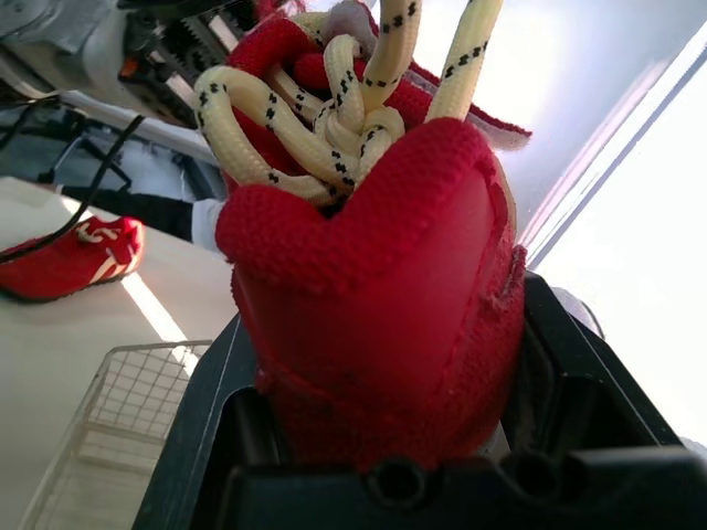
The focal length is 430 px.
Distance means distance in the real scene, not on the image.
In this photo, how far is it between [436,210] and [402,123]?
0.077 feet

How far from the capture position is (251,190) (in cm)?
6.2

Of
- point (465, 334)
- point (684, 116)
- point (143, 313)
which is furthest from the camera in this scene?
point (684, 116)

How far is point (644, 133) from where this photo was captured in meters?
0.96

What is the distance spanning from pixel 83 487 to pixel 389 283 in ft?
1.22

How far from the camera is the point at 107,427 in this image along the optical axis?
12.99 inches

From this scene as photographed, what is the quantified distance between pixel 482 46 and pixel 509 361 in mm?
49

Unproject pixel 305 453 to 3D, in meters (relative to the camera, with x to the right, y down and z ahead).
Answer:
(-0.007, 0.029, 0.067)

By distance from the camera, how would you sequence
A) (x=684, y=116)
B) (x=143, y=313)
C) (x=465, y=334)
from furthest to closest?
(x=684, y=116), (x=143, y=313), (x=465, y=334)

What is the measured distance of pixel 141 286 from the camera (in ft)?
1.76

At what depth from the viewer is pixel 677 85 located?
929 millimetres

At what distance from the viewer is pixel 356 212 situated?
0.194ft

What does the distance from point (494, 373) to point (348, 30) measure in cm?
6.9

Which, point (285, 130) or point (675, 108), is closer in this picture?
point (285, 130)

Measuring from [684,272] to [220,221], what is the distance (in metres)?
1.03

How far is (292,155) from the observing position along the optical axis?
73 millimetres

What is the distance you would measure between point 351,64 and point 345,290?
0.148ft

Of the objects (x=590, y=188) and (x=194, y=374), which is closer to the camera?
(x=194, y=374)

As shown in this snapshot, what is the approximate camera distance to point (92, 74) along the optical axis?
0.23m

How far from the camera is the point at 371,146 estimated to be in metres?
0.07

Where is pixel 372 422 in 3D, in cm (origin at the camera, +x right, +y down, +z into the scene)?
(0.3, 2.3, 6.2)

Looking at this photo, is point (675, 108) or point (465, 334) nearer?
point (465, 334)

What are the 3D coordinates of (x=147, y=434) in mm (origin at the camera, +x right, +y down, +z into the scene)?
(-165, 139, 349)
